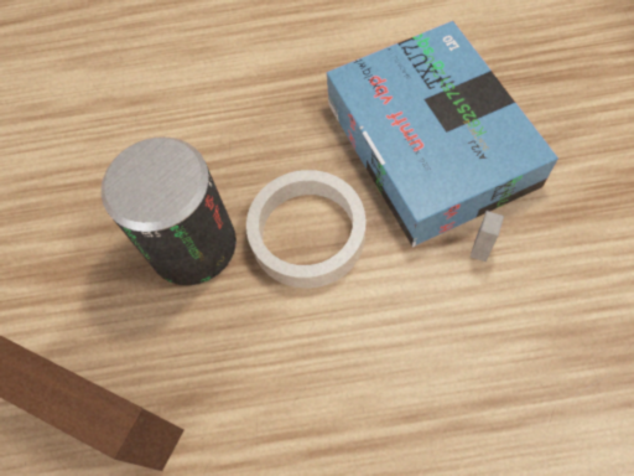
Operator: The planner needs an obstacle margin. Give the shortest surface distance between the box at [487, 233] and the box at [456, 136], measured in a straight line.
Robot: 0.6 inches
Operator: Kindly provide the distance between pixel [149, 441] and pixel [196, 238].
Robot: 5.4 inches
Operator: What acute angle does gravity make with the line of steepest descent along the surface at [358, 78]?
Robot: 90°
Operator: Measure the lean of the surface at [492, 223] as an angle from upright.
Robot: 89°
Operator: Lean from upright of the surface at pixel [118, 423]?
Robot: 90°
